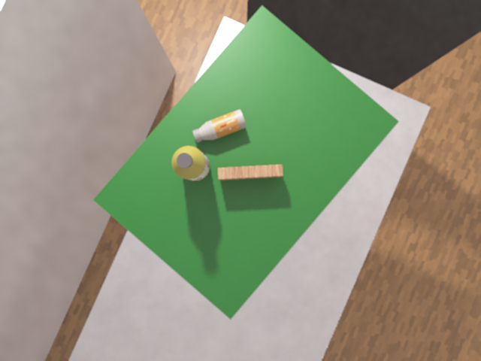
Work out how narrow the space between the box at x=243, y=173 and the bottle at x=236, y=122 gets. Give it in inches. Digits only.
3
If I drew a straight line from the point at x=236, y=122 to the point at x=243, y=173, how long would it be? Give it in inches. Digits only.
5
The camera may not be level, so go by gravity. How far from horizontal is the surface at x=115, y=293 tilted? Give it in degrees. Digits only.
0
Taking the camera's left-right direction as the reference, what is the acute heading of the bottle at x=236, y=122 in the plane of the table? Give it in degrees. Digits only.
21
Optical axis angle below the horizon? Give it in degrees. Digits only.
88
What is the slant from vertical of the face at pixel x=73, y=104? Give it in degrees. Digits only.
0
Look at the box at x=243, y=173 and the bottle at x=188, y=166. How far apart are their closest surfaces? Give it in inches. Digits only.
1
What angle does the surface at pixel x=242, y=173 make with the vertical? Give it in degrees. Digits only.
90
